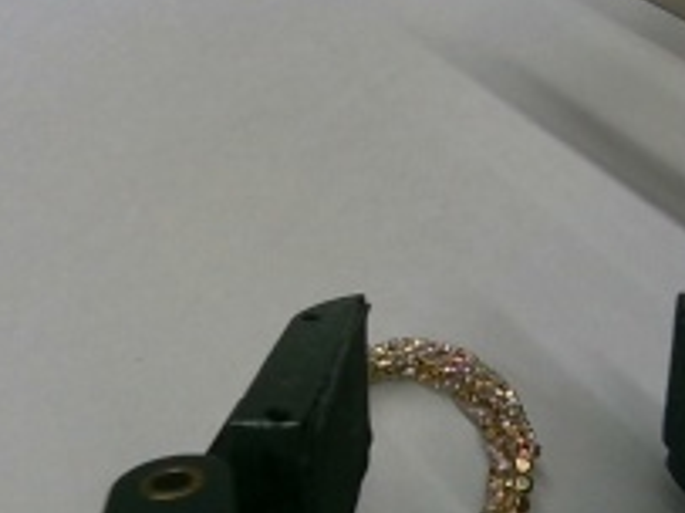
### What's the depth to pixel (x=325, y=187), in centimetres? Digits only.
16.4

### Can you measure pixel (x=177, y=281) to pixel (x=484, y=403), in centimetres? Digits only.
7.2

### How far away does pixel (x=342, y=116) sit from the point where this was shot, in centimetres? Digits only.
17.6

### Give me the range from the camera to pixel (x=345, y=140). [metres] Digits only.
0.171

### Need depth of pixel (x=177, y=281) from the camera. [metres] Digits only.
0.160

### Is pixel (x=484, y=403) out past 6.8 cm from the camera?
Yes.

